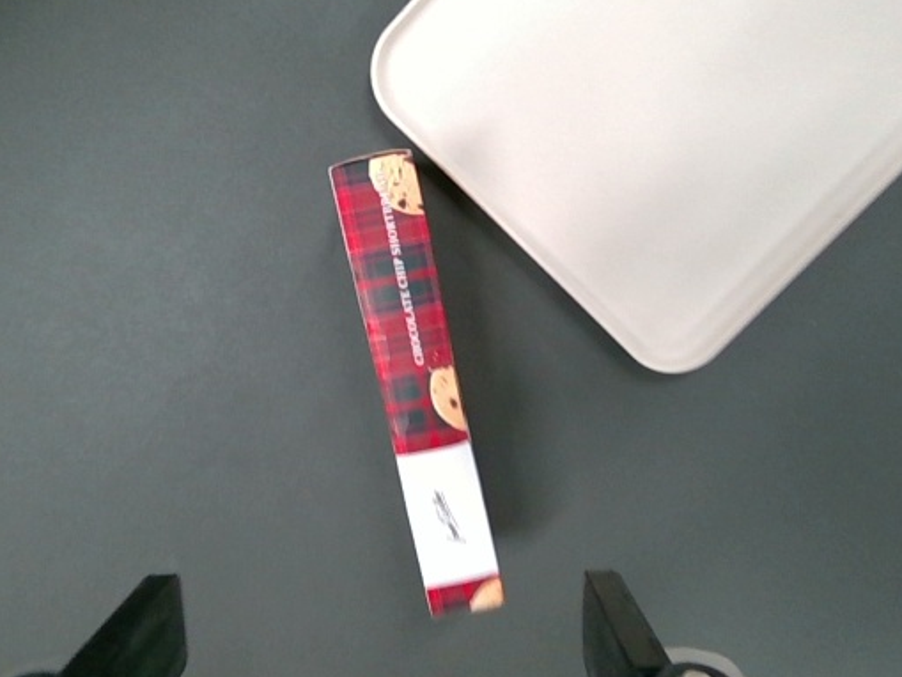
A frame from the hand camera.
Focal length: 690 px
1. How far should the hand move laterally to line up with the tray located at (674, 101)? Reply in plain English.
To be in line with the tray located at (674, 101), the fingertips should slide 15.4 cm right.
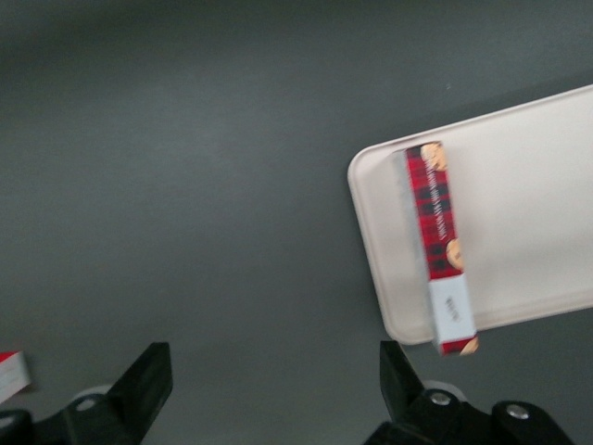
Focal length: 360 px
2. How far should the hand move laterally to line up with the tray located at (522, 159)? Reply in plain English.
To be in line with the tray located at (522, 159), the fingertips should slide 28.3 cm right.
